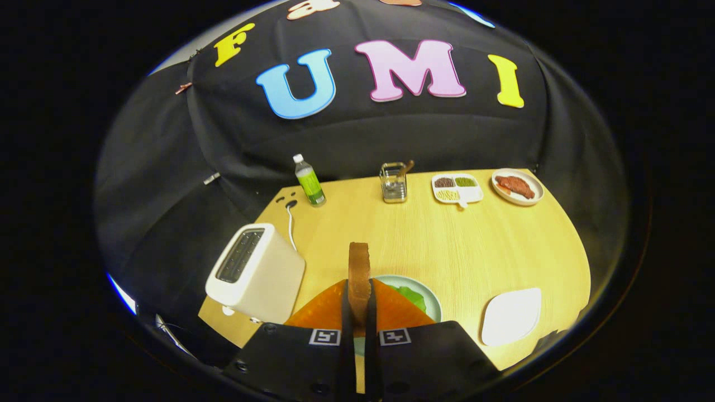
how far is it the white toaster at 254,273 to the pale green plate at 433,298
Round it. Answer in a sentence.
distance from the white toaster at 254,273 to the pale green plate at 433,298 is roughly 12 inches

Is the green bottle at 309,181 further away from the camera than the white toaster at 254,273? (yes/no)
Yes

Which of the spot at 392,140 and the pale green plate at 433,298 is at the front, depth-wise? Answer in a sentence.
In the depth comparison of the spot at 392,140 and the pale green plate at 433,298, the closer one is the pale green plate at 433,298.

